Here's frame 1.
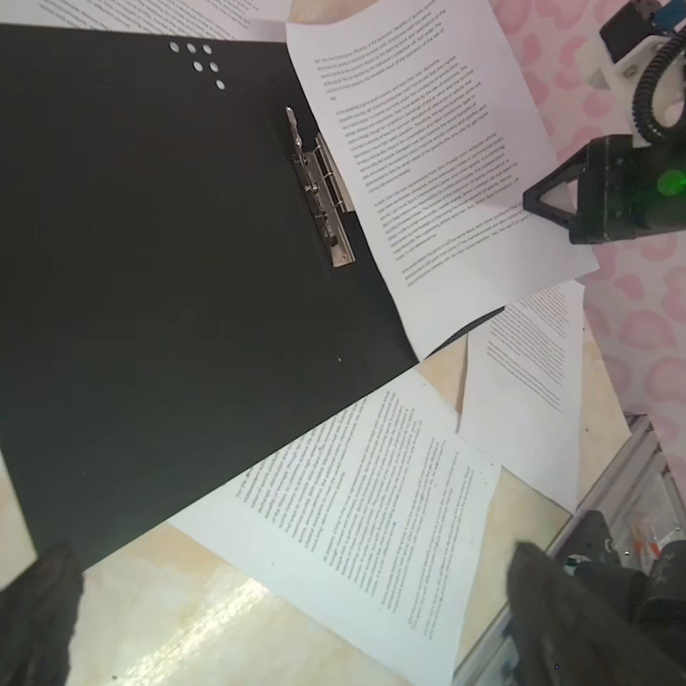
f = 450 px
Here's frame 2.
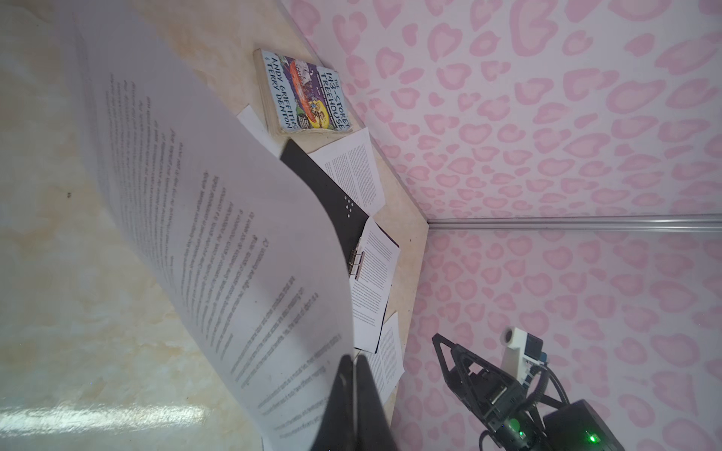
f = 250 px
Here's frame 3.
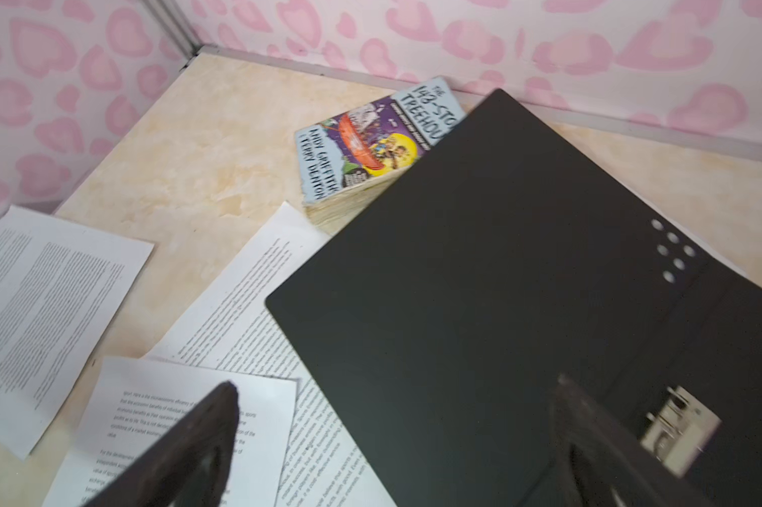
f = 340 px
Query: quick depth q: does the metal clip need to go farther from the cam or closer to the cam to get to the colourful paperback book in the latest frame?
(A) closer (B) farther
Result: B
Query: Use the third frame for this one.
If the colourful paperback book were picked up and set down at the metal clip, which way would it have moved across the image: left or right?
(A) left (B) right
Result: B
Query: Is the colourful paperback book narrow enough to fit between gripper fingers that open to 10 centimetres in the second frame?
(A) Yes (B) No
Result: B
